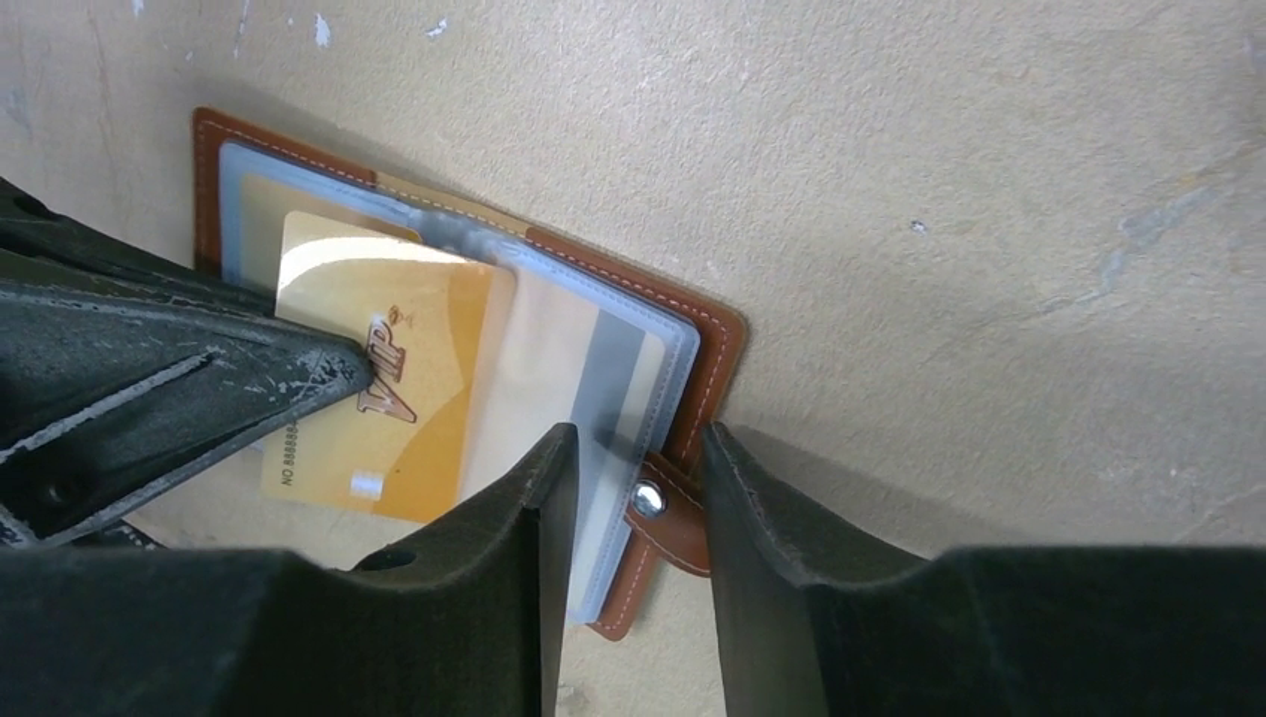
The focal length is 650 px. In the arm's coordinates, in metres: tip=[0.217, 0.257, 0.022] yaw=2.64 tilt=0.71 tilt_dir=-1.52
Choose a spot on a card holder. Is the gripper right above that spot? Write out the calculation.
Card holder: pixel (459, 224)
Where the gripper would land: (646, 428)
Offset right in the image ≈ -0.051 m
Offset up in the image ≈ 0.045 m
Image right, in the arm's axes = (cos(yaw), sin(yaw)) = (cos(2.64), sin(2.64)) = (-0.877, 0.481)
Image up, in the arm's axes = (-sin(yaw), cos(yaw)) = (-0.481, -0.877)
Move = offset right × image right + offset up × image up = -0.051 × (-0.877, 0.481) + 0.045 × (-0.481, -0.877) = (0.023, -0.064) m
New position = tip + move = (0.217, 0.257) + (0.023, -0.064) = (0.240, 0.193) m
Length of the move = √(0.023² + (-0.064)²) = 0.068 m
Lined up (within 0.02 m)? 0.068 ≥ 0.02, so no
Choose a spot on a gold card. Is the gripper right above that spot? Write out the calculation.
Gold card: pixel (370, 456)
Where the gripper would land: (646, 428)
Offset right in the image ≈ -0.076 m
Offset up in the image ≈ -0.017 m
Image right, in the arm's axes = (cos(yaw), sin(yaw)) = (cos(2.64), sin(2.64)) = (-0.877, 0.481)
Image up, in the arm's axes = (-sin(yaw), cos(yaw)) = (-0.481, -0.877)
Move = offset right × image right + offset up × image up = -0.076 × (-0.877, 0.481) + (-0.017) × (-0.481, -0.877) = (0.075, -0.022) m
New position = tip + move = (0.217, 0.257) + (0.075, -0.022) = (0.292, 0.235) m
Length of the move = √(0.075² + (-0.022)²) = 0.078 m
Lined up (within 0.02 m)? 0.078 ≥ 0.02, so no
